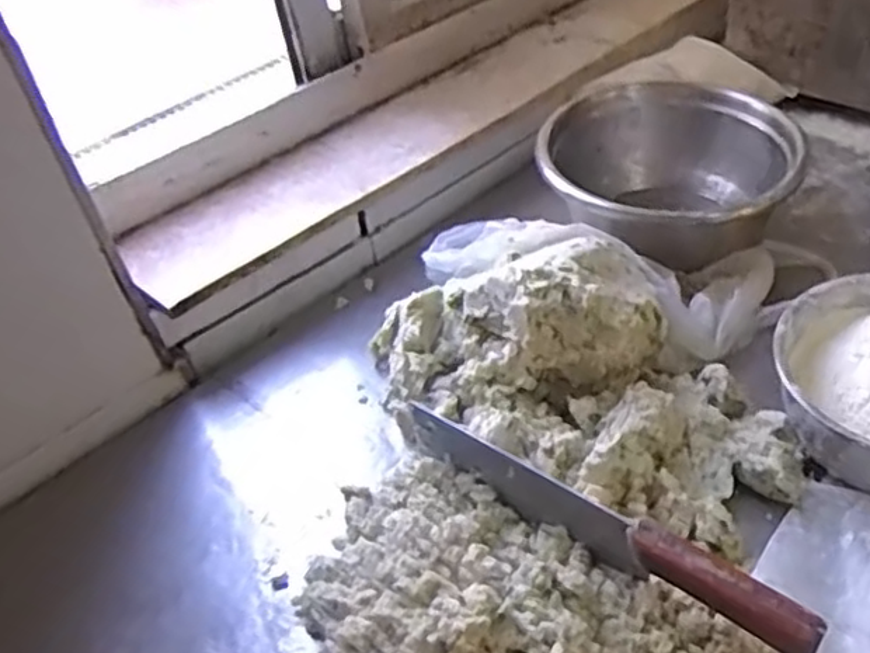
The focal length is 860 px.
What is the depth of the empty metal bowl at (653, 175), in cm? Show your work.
Opposite edges: (535, 158), (806, 158)
Real size ≈ 26.5 cm
Size in the image = 806 - 535 = 271 px
Depth = focal length × real size / size in the image = 860 × 26.5 / 271 = 84.1 cm
